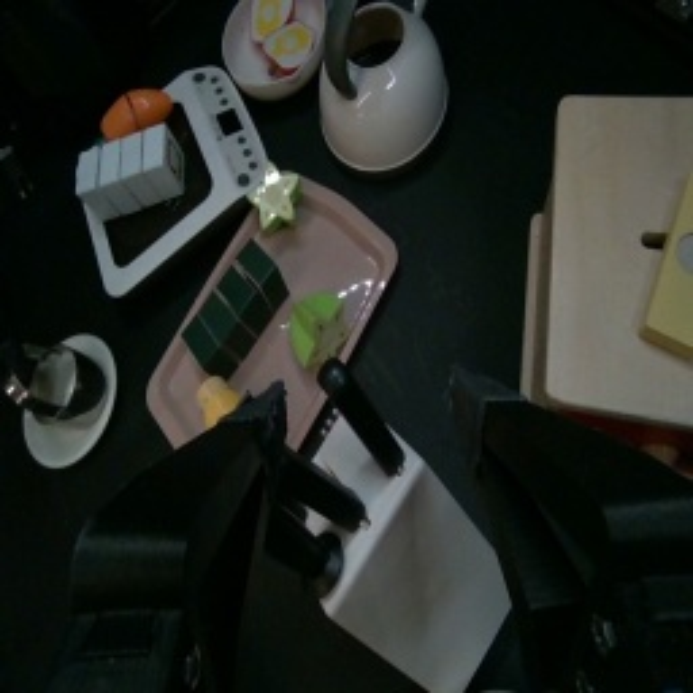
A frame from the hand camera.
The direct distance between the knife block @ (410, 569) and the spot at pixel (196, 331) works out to 24 centimeters.
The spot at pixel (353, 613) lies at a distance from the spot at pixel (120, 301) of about 37 centimeters.
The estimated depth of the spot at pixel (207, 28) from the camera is 55 centimeters.
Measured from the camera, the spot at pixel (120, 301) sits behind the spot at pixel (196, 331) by 8 centimeters.
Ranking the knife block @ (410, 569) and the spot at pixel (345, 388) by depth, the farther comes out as the knife block @ (410, 569).
